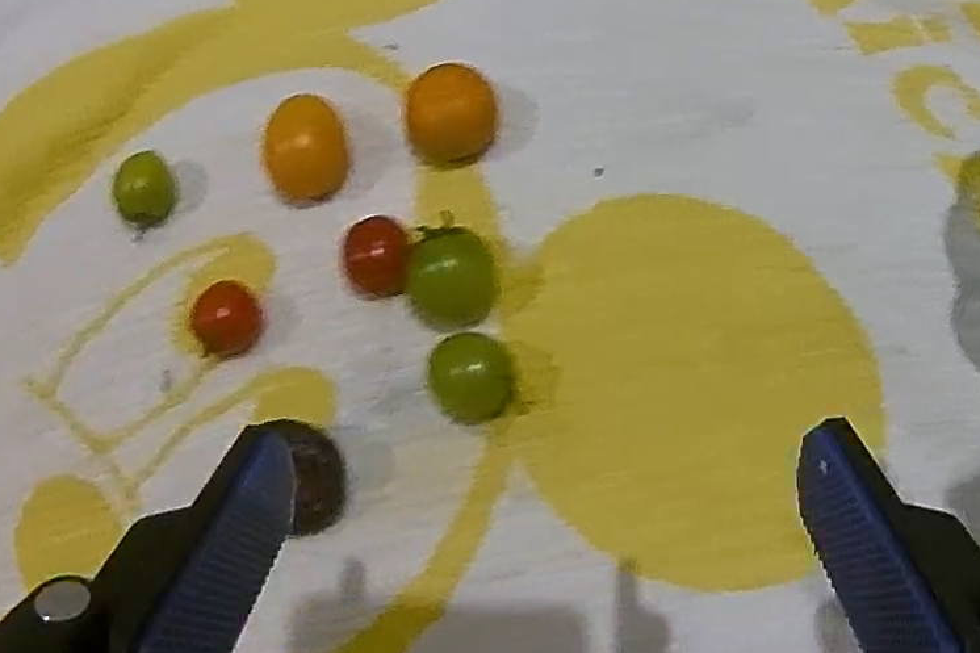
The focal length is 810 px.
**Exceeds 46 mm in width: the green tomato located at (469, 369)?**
No

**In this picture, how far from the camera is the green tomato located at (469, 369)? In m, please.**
It's roughly 0.263 m from the lens.

